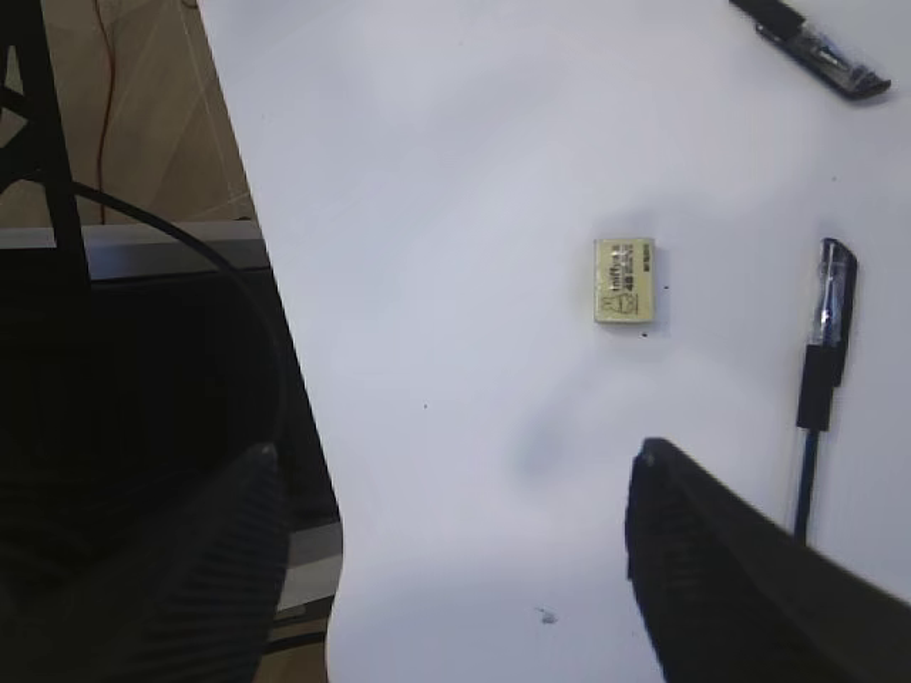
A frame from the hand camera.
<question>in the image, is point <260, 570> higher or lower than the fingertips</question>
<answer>lower</answer>
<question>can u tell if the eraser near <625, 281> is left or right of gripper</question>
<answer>right</answer>
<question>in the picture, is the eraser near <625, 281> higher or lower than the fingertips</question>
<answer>higher</answer>
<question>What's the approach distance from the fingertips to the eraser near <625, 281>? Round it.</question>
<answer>14 centimeters</answer>
